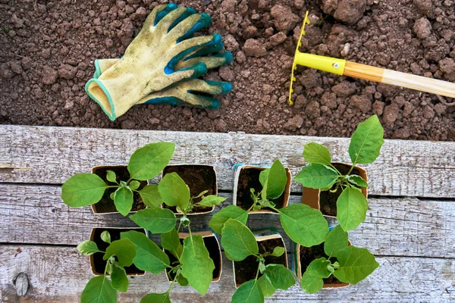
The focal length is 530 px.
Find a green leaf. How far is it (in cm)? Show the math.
Location: (196, 263)
Opposite edges: (191, 235), (202, 295)
Apparent size = sqrt((202 - 191)^2 + (295 - 235)^2) = 61 px
Actual size ≈ 7.8 cm
Distance = focal length * actual size / apparent size = 530 * 7.8 / 61 = 67.8 cm
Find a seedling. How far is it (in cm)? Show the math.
Location: (290, 216)
Opposite edges: (224, 208), (327, 225)
Apparent size = sqrt((327 - 224)^2 + (225 - 208)^2) = 104 px
Actual size ≈ 14.2 cm
Distance = focal length * actual size / apparent size = 530 * 14.2 / 104 = 72.4 cm
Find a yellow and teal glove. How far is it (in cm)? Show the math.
Location: (152, 60)
Opposite edges: (101, 105), (207, 14)
Apparent size = sqrt((207 - 101)^2 + (105 - 14)^2) = 140 px
Actual size ≈ 24.6 cm
Distance = focal length * actual size / apparent size = 530 * 24.6 / 140 = 93.1 cm
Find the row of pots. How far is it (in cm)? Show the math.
Location: (240, 201)
Opposite edges: (92, 210), (365, 196)
Apparent size = sqrt((365 - 92)^2 + (210 - 196)^2) = 273 px
Actual size ≈ 43.4 cm
Distance = focal length * actual size / apparent size = 530 * 43.4 / 273 = 84.3 cm
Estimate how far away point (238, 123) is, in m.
0.976
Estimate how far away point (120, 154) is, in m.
0.887
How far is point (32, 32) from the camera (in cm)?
97.5
